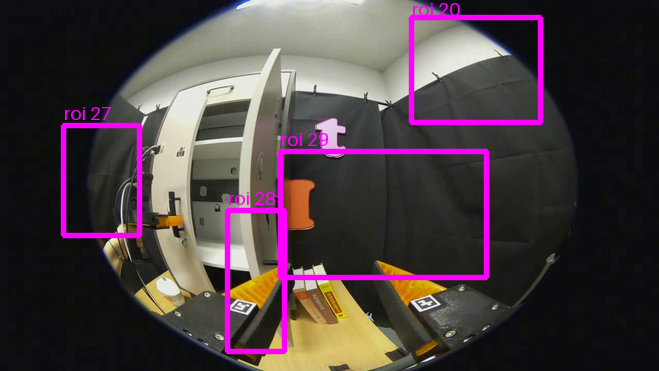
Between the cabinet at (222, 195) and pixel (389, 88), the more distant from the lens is pixel (389, 88).
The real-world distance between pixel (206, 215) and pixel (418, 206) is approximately 41.1 inches.
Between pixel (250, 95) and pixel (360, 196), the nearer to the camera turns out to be pixel (250, 95).
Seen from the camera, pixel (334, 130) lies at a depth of 33.0 inches.
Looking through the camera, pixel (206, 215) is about 23.4 inches away.
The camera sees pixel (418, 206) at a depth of 30.1 inches.
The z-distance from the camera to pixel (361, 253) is 34.6 inches.
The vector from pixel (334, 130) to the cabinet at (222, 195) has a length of 26.6 inches.
